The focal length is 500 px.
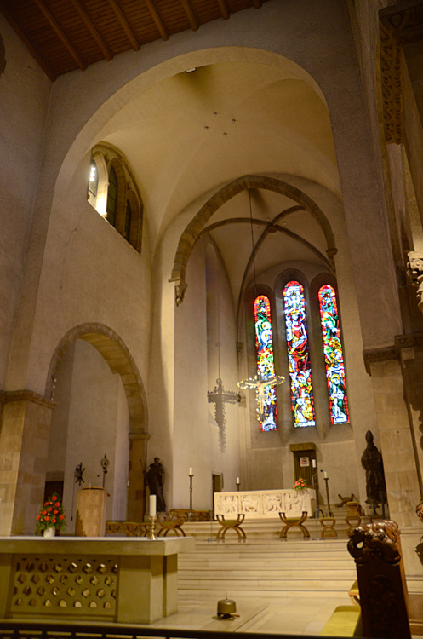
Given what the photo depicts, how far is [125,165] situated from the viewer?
13.4m

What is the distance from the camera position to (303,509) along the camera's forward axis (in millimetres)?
10742

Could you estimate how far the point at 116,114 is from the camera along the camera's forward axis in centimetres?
1152

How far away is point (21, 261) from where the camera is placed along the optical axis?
9570 millimetres

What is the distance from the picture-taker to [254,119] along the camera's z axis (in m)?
12.7

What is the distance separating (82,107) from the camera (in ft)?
35.3

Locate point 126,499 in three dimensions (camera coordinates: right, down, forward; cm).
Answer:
(-218, 461, 1286)

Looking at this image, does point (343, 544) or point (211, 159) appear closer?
point (343, 544)

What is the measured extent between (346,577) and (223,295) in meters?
12.7

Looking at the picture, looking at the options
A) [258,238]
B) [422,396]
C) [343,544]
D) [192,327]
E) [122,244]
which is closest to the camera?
[422,396]

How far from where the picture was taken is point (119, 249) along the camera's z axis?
41.6 feet

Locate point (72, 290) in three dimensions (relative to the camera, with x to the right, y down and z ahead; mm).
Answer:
(-2869, -590, 10391)

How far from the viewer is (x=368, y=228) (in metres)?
7.72

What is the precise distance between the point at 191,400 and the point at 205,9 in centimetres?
964

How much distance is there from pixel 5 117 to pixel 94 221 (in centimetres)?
279

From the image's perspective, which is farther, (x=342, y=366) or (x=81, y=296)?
(x=342, y=366)

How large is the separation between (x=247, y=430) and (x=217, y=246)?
684cm

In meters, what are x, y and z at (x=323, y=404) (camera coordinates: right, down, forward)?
(3.92, 2.95, 17.53)

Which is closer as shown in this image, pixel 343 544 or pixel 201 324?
pixel 343 544

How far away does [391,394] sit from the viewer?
7.18m

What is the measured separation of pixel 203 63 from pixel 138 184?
14.4ft

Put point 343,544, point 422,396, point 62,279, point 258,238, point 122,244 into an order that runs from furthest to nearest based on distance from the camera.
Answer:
point 258,238 > point 122,244 > point 62,279 > point 343,544 > point 422,396

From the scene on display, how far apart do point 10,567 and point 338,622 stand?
10.2ft
